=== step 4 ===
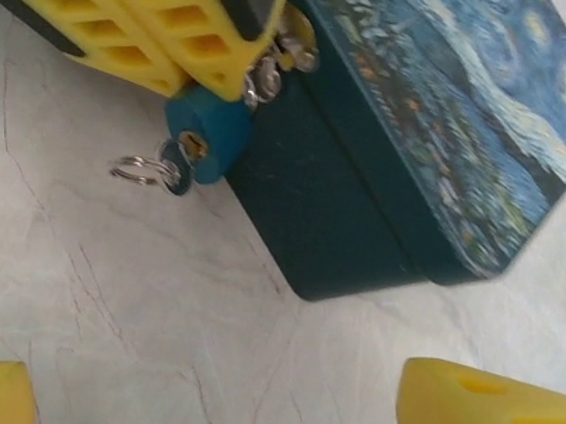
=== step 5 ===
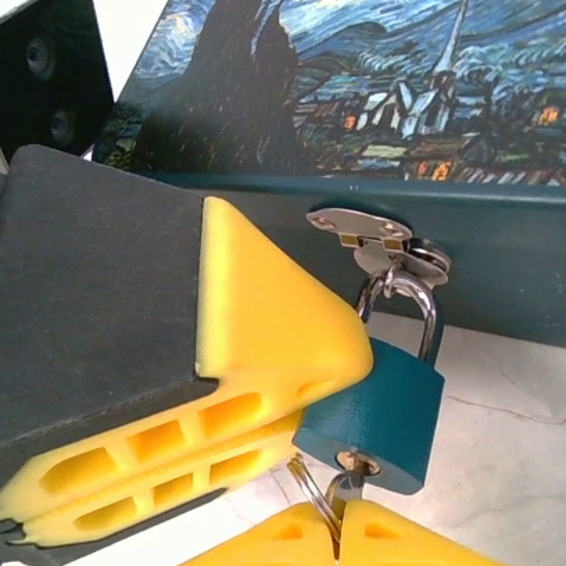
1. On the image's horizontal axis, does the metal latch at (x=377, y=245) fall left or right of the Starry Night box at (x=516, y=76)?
left
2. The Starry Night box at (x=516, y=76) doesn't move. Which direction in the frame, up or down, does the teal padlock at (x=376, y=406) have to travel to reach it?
up
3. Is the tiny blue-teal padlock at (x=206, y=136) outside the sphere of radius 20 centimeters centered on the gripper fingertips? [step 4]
nope
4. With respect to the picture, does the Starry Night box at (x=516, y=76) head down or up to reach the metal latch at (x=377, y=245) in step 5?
down
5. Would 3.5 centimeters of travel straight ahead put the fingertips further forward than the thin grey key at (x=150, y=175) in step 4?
nope
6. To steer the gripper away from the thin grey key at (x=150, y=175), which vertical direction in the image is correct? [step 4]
down
